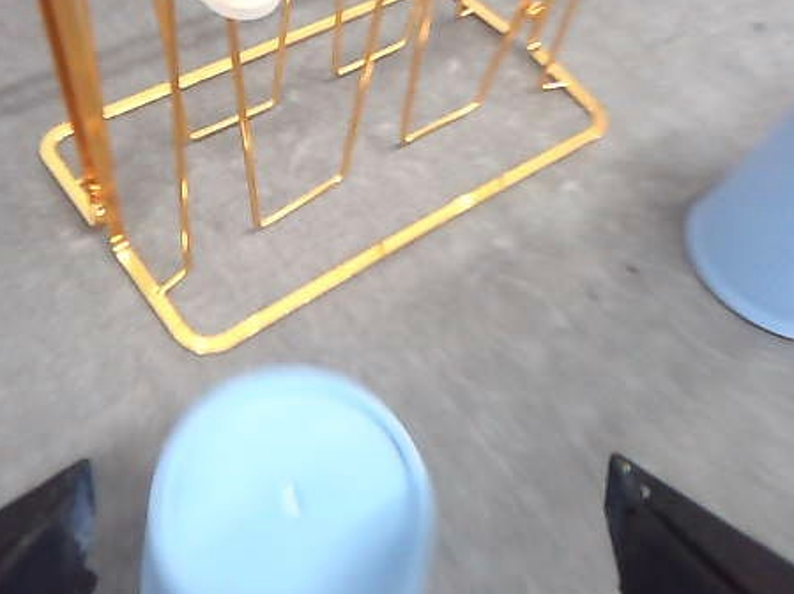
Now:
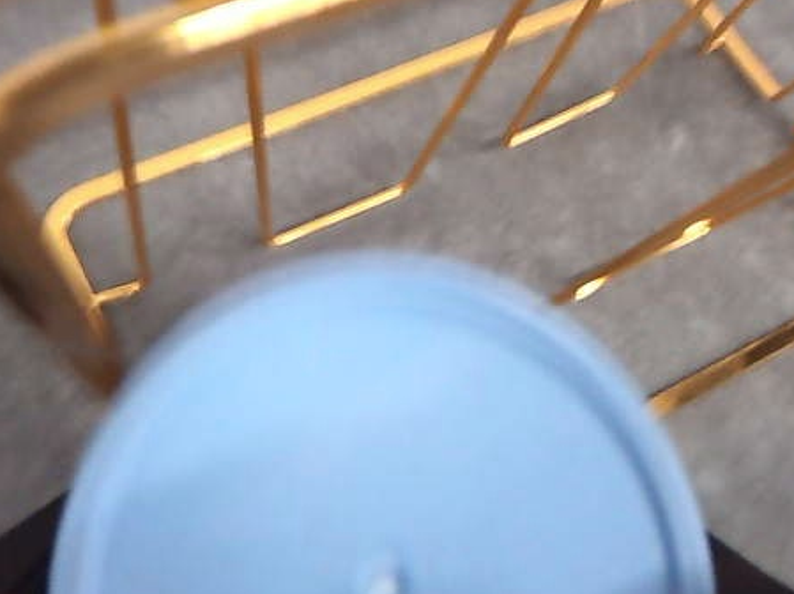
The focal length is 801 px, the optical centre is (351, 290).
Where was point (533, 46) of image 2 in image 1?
[349, 25]
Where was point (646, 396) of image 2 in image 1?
[452, 199]
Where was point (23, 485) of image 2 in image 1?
[42, 289]
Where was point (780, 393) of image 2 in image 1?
[543, 191]
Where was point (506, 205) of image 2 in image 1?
[345, 110]
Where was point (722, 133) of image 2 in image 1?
[482, 59]
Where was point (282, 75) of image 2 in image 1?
[186, 56]
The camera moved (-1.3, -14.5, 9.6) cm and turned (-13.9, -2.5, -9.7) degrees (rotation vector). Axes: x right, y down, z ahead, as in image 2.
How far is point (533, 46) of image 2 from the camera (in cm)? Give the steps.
Match in image 1: (349, 25)
Lens distortion: small
Without the rotation = (349, 25) rotated by (13.9, 2.5, 9.7) degrees = (454, -207)
Disparity in y = -207 - 46 = -253 px
Pixels from centre = -207 - 290 = -497 px
Depth = (focal length * move down - pixels from centre * move ahead) / disparity = (801 * (-14.5) - (-497) * 9.6) / (-253) = (-11614.5 - (-4771.2)) / (-253) = -6843.3 / (-253) = 27.0 cm
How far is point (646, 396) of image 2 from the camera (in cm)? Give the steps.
Match in image 1: (452, 199)
Lens distortion: small
Without the rotation = (452, 199) rotated by (13.9, 2.5, 9.7) degrees = (527, 15)
Disparity in y = 15 - 396 = -381 px
Pixels from centre = 15 - 290 = -275 px
Depth = (focal length * move down - pixels from centre * move ahead) / disparity = (801 * (-14.5) - (-275) * 9.6) / (-381) = (-11614.5 - (-2640)) / (-381) = -8974.5 / (-381) = 23.6 cm
